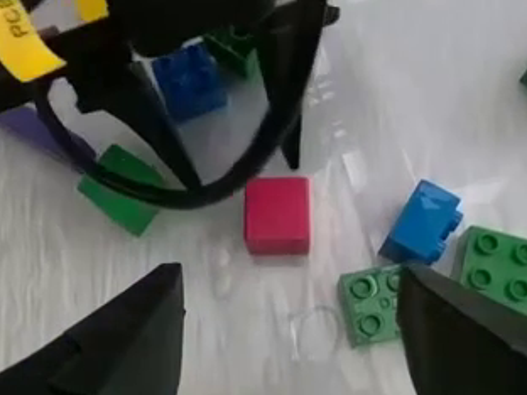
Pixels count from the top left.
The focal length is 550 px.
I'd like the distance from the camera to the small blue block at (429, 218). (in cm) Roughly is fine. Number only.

24

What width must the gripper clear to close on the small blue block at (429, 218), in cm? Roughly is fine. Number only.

2

